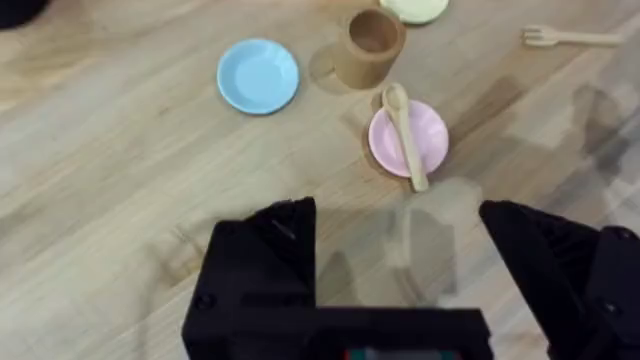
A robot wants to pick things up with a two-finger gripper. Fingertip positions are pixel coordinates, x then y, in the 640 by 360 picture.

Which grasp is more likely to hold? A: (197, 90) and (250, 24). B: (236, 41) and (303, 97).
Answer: B

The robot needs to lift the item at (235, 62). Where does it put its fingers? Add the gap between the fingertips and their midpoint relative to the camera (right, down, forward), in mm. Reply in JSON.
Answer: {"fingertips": [[213, 85], [303, 73]], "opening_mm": 90, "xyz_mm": [-58, -103, 363]}

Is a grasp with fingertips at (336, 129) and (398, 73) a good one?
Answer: No

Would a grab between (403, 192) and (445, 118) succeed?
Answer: Yes

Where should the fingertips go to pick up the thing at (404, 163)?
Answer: [[363, 154], [432, 106]]

